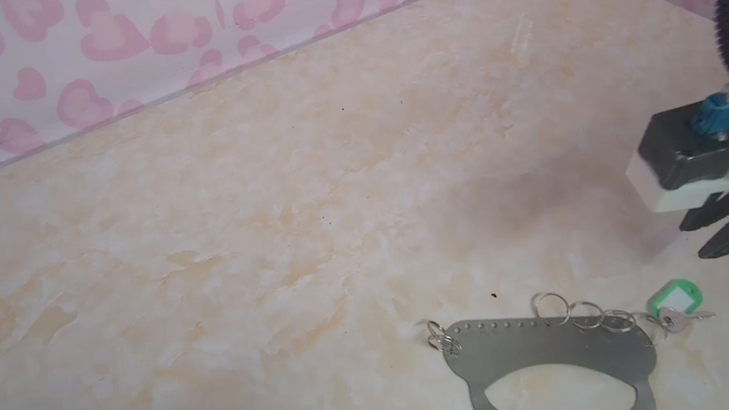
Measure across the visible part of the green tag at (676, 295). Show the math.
Actual span ~ 4.0 cm
Edges: (649, 298), (701, 294)
Span in the image = sqrt((701 - 649)**2 + (298 - 294)**2) = 52 px
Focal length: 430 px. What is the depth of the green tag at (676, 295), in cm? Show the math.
Distance = focal length * actual span / span in the image = 430 * 4.0 / 52 = 33.1 cm
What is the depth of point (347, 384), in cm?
31.1
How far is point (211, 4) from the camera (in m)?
0.53
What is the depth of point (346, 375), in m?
0.31
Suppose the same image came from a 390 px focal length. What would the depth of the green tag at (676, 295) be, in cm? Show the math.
Distance = focal length * actual span / span in the image = 390 * 4.0 / 52 = 30.0 cm
